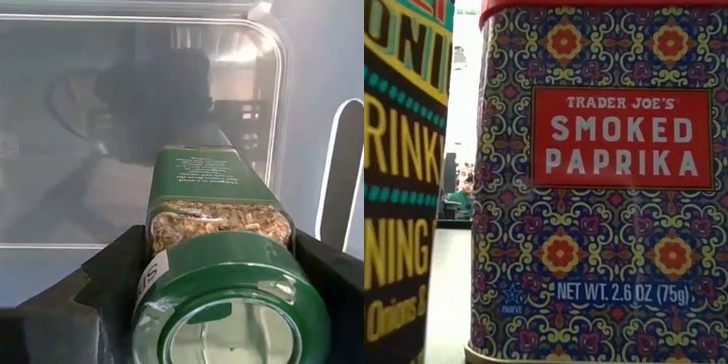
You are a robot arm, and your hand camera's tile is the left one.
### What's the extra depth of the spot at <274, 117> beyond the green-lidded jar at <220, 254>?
My estimate is 90 millimeters.

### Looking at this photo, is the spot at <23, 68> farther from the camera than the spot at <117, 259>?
yes

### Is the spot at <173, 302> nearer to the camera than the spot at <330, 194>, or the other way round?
The spot at <173, 302> sits closer.

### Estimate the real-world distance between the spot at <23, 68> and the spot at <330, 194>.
~165 millimeters

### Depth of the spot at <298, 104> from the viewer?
I'd say 159 millimeters.

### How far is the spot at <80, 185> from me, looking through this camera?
Looks like 169 millimeters.

